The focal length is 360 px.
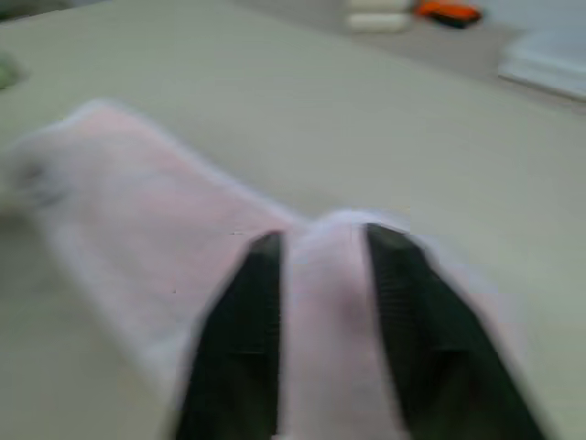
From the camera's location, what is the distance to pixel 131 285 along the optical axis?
20.2cm

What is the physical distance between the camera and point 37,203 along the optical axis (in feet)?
0.833

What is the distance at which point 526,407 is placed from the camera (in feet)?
0.188

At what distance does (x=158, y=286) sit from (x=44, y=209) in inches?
4.66

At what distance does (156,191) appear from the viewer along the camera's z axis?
25.1 centimetres

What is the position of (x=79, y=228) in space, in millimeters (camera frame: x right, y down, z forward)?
(-137, 6, 234)

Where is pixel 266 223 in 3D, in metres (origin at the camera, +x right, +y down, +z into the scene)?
(-0.013, 0.002, 0.224)

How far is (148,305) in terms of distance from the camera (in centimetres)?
19.1

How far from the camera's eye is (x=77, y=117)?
323 millimetres

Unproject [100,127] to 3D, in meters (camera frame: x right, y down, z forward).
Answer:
(-0.163, -0.079, 0.311)

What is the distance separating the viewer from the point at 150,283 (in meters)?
0.201

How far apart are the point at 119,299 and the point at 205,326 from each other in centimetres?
15.2

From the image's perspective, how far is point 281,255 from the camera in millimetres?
83

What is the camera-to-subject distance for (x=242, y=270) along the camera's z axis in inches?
3.06
